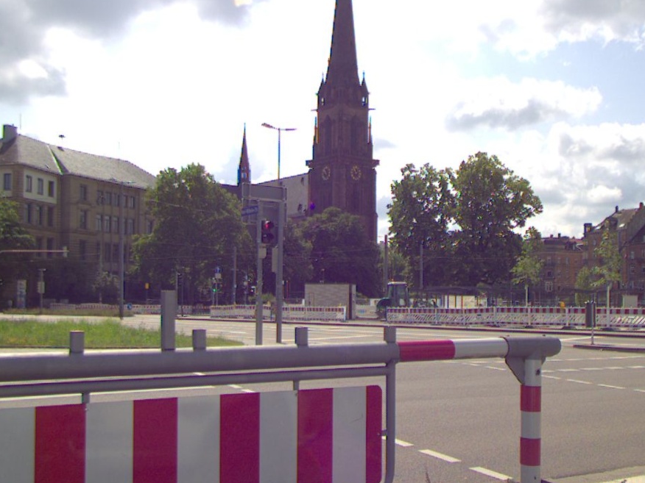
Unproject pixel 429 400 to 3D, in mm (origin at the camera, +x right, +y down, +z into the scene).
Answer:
(1370, 1959, 9154)

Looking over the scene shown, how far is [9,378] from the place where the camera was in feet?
34.6

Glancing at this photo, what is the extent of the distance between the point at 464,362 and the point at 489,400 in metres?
4.87

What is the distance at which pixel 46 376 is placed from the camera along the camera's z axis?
10.9m

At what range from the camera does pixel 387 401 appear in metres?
8.90

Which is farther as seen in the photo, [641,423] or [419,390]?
[419,390]

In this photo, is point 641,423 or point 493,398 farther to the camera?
point 493,398

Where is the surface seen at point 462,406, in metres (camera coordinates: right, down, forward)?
(1.71, 1.95, 8.77)

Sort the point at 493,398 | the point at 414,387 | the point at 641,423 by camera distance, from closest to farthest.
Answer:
1. the point at 641,423
2. the point at 493,398
3. the point at 414,387

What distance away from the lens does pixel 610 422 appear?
796 centimetres

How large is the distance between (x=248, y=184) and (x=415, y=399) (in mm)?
16413

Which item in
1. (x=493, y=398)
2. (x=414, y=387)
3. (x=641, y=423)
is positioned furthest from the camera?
(x=414, y=387)

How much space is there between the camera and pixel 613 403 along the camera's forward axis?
9.29m

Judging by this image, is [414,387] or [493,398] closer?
[493,398]

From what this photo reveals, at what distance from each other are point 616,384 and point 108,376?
7.77 meters

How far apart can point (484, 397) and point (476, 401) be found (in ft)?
1.20

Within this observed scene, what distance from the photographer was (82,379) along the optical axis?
1047 cm

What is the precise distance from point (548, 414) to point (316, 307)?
146 feet

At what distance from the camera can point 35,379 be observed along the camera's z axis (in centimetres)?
1029

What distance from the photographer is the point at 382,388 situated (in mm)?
10190

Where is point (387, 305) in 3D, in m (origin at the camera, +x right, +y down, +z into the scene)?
(4.24, 4.02, 46.77)

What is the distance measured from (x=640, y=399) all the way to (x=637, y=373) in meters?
3.32

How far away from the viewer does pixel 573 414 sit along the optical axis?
831cm
